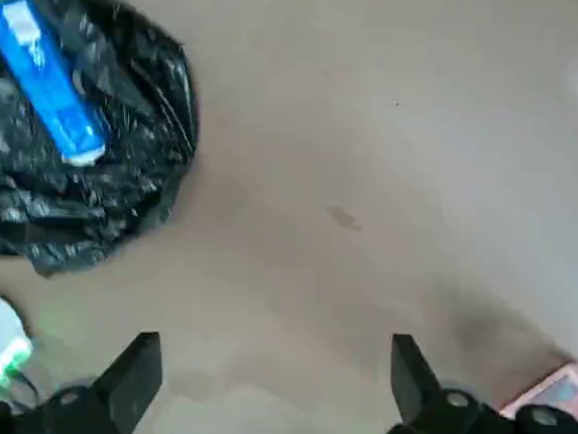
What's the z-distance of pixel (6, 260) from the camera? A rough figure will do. 24 inches.
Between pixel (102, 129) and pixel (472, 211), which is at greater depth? Pixel (472, 211).
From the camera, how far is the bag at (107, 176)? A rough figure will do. 22 inches.
